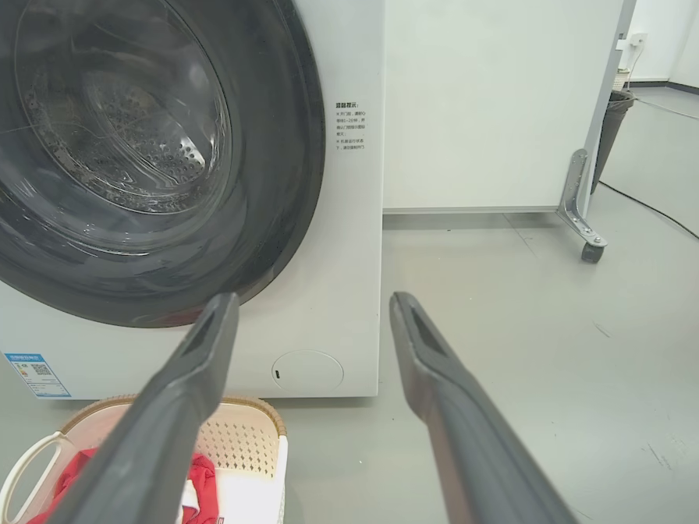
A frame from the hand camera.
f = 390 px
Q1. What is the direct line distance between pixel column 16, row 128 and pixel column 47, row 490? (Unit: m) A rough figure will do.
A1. 0.42

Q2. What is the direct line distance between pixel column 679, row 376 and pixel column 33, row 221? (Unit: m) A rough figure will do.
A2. 1.02

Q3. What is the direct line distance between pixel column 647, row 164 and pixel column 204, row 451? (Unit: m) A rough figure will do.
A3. 1.91

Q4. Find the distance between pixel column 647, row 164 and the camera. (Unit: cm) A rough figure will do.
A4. 163

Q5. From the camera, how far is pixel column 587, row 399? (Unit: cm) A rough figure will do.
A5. 64

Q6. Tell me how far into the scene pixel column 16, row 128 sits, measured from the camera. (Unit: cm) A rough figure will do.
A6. 43

